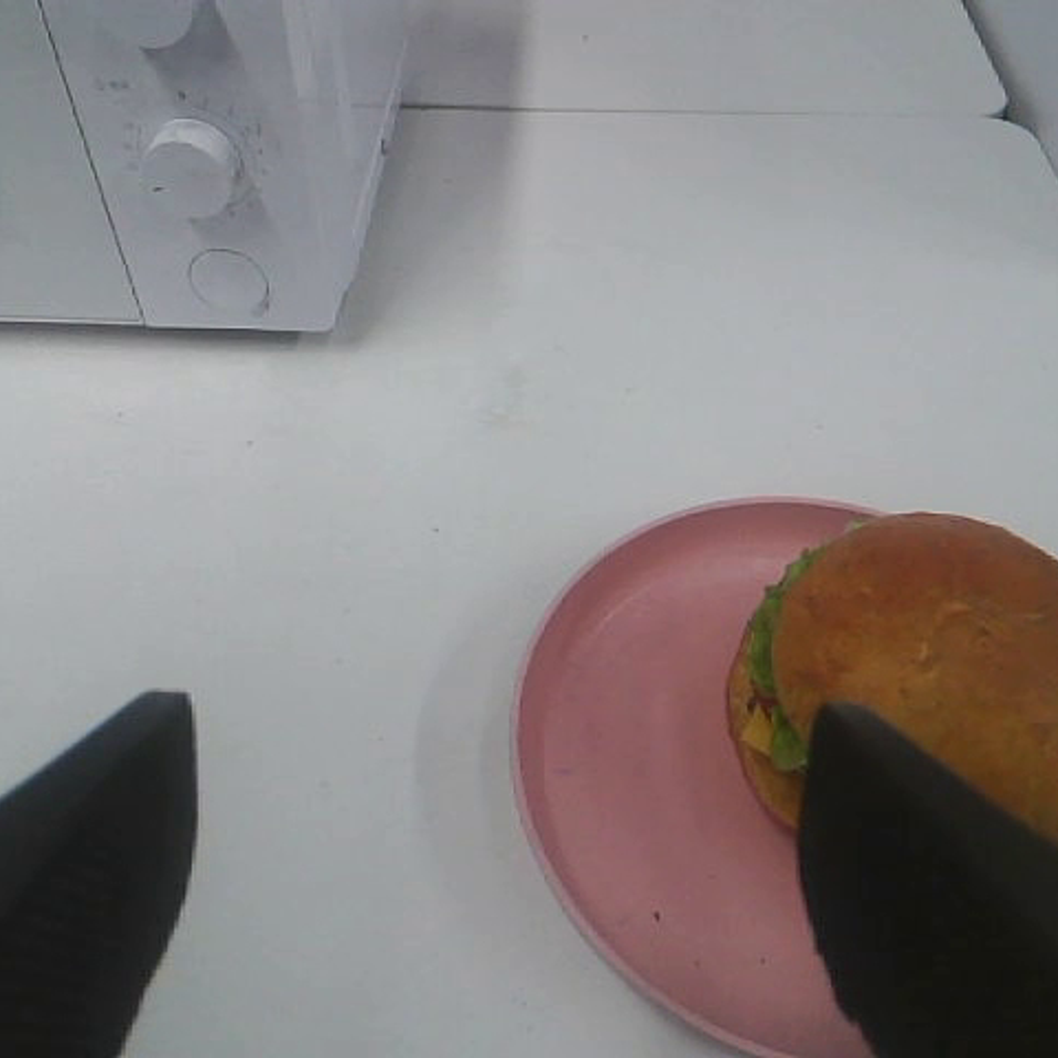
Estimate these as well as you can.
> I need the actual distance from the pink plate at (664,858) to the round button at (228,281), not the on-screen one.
0.320 m.
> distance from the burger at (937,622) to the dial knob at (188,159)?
0.332 m.
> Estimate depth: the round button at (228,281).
0.508 m.
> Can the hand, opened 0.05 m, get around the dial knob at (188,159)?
Yes.
